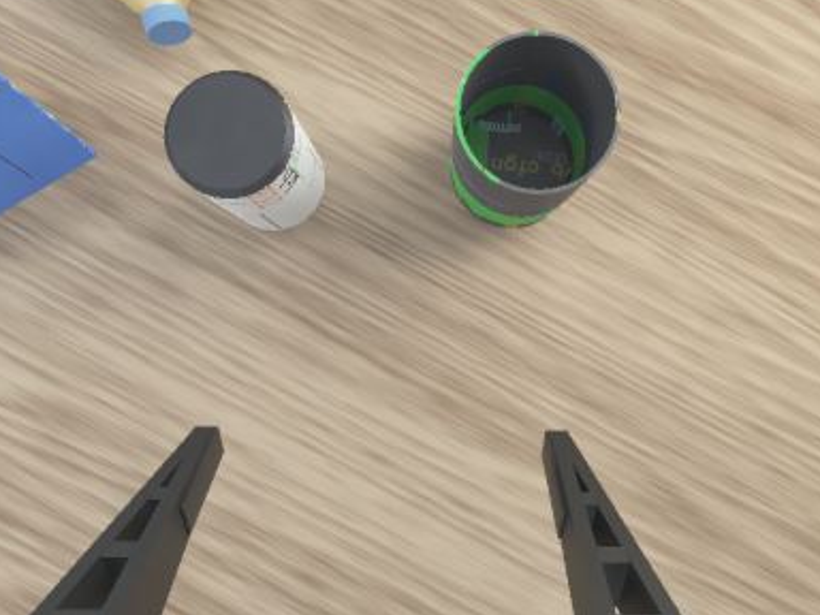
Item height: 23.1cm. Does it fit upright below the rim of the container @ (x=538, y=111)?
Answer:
no
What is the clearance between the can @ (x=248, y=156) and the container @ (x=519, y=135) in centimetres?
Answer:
approximately 9.1cm
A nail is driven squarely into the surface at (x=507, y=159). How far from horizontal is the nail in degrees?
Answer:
approximately 90 degrees
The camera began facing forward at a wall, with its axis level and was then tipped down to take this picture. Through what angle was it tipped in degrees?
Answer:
approximately 87 degrees
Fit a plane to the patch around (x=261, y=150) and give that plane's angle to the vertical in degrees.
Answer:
approximately 90 degrees
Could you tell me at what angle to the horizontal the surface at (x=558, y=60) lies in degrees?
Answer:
approximately 90 degrees
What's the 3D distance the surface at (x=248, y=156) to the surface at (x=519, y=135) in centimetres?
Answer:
approximately 20.5cm
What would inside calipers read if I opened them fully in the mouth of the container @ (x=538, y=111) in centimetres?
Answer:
approximately 8.8cm
